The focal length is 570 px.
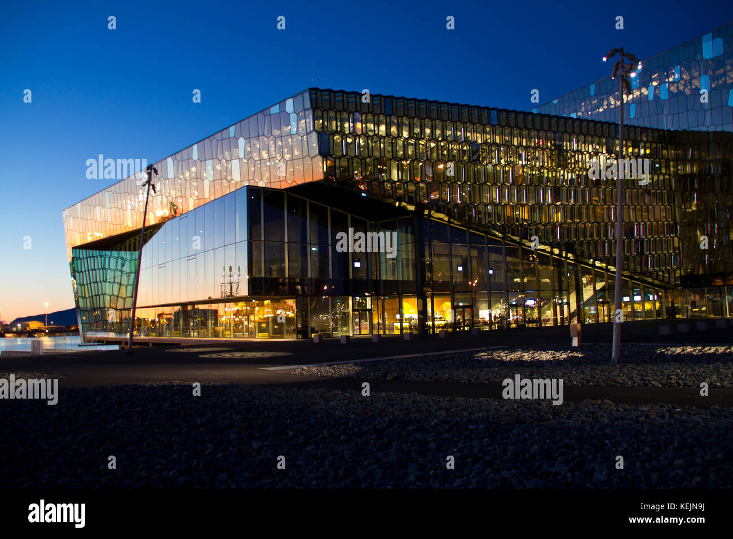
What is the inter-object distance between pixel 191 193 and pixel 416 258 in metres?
19.8

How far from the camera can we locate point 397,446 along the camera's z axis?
707 centimetres

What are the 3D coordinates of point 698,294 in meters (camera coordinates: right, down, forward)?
(31.92, 2.41, 55.03)

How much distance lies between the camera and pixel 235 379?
53.1 feet

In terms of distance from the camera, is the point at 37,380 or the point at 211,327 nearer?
the point at 37,380

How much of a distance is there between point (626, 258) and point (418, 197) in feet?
70.8

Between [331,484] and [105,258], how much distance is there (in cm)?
7066

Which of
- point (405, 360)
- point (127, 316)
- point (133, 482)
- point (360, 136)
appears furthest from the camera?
point (127, 316)

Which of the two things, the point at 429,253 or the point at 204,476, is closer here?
the point at 204,476

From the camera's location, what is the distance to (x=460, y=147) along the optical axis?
42188 millimetres

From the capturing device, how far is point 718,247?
5466 centimetres

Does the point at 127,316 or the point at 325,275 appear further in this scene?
the point at 127,316

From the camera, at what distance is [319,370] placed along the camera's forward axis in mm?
18172

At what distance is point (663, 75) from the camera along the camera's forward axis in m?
54.2

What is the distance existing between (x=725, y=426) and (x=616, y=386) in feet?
17.2

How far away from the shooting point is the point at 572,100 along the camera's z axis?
60.2 metres

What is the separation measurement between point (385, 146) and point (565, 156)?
17279mm

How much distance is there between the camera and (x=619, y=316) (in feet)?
56.3

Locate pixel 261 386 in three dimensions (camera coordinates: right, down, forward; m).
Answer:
(-2.56, 2.85, 13.95)

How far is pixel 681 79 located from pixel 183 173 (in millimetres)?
46317

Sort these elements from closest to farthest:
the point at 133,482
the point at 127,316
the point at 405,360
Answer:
1. the point at 133,482
2. the point at 405,360
3. the point at 127,316

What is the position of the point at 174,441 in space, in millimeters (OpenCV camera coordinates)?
(-2461, 2208, 7344)

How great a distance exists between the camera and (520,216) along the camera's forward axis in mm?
44781
